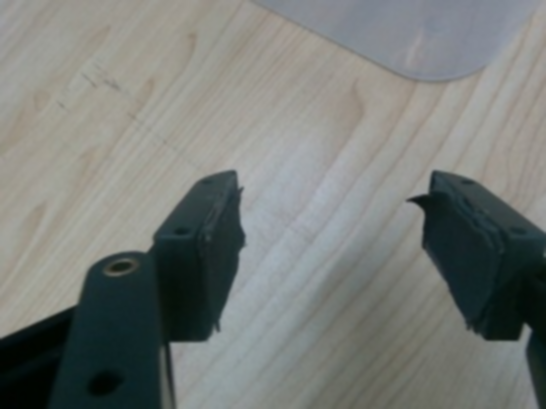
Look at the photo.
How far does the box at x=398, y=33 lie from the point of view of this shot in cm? ~16.0 centimetres.
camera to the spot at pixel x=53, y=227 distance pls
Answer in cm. ~19.0 centimetres.
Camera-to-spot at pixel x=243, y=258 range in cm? ~15.2 centimetres.
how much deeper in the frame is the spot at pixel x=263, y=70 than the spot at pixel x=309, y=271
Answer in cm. ~3.8 centimetres.
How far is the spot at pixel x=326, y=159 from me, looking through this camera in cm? ~15.3 centimetres.
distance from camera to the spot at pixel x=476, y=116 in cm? ~13.7 centimetres.
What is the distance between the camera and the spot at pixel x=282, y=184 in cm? ~15.6 centimetres.
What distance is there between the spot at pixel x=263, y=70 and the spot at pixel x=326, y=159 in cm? ~5.9 centimetres.
